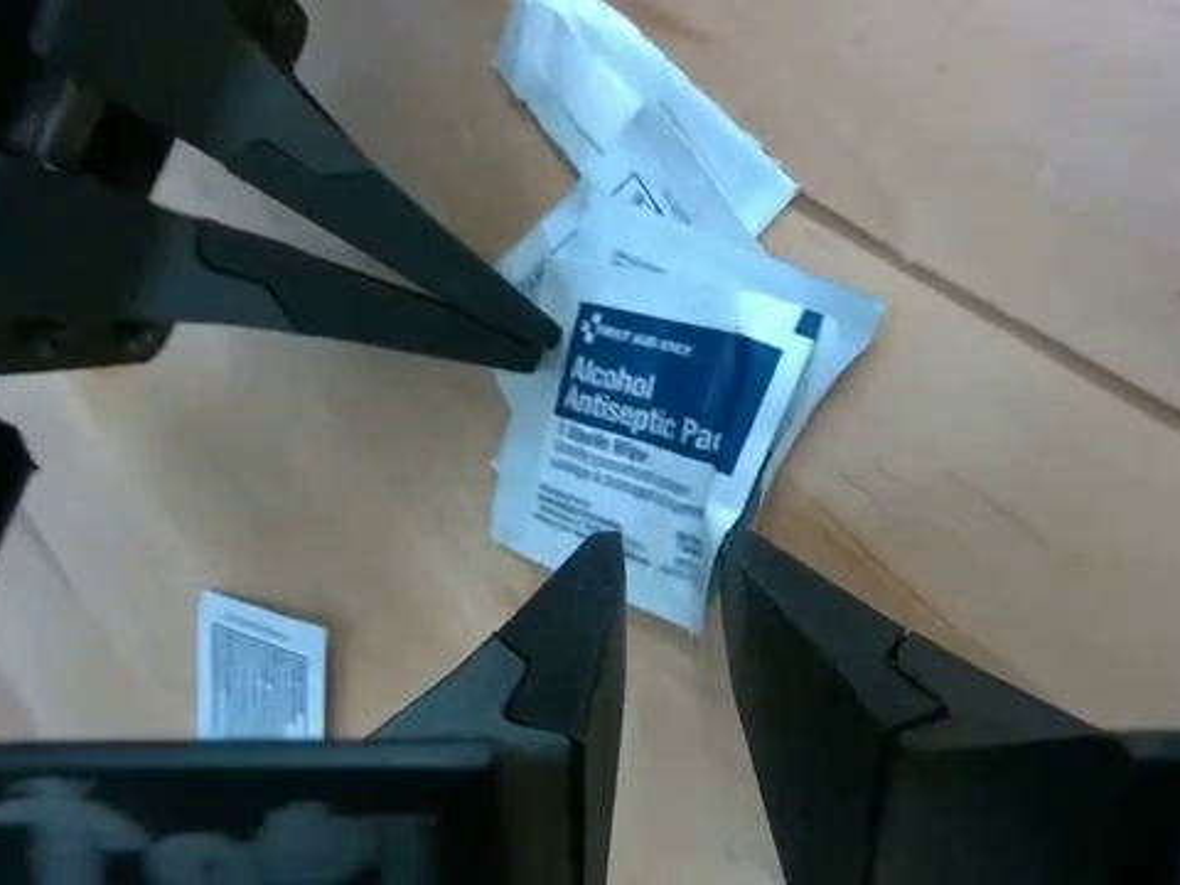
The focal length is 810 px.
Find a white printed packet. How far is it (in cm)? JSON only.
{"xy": [657, 394], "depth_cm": 12.4}
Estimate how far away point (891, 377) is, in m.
0.11
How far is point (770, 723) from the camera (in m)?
0.09
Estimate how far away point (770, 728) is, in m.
0.09
